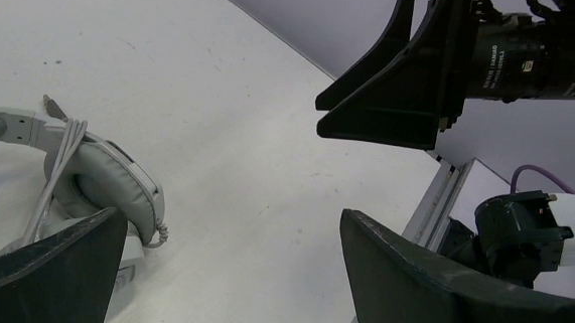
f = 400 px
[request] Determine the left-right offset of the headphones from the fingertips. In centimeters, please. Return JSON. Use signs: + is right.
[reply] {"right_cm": -11.7}
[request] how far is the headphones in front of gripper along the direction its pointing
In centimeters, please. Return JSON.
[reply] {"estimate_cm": 12.1}
